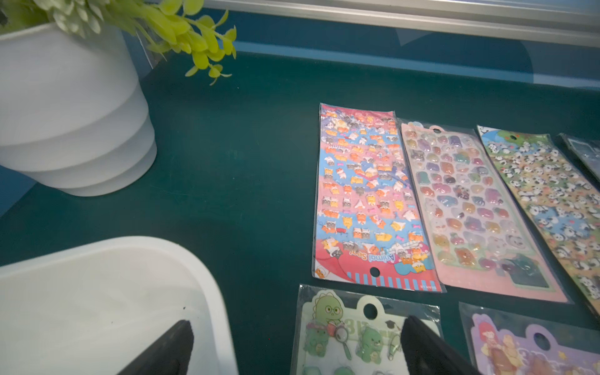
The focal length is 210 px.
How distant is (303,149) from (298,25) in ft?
0.683

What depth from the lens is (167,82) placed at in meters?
0.285

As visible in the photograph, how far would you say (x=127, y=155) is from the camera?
0.173m

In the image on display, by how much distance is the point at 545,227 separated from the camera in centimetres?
19.1

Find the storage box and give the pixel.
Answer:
(169, 275)

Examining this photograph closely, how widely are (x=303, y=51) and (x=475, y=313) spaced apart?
0.380 metres

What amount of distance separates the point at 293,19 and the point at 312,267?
1.076 feet

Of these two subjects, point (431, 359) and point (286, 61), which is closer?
point (431, 359)

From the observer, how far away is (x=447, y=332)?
0.141 m

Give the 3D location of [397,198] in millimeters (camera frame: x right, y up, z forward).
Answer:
(95, 0, 199)

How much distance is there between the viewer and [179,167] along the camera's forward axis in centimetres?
20.7

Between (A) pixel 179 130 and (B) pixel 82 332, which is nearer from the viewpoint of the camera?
(B) pixel 82 332

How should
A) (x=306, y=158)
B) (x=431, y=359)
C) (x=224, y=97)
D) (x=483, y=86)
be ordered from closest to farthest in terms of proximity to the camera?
(x=431, y=359), (x=306, y=158), (x=224, y=97), (x=483, y=86)

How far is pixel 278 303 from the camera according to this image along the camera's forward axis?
145 millimetres

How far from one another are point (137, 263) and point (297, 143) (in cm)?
17.3

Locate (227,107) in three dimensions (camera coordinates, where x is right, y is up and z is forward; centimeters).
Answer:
(-8.7, 10.8, 26.3)

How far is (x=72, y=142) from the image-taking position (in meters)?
0.139

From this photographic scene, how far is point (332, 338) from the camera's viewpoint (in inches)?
5.34
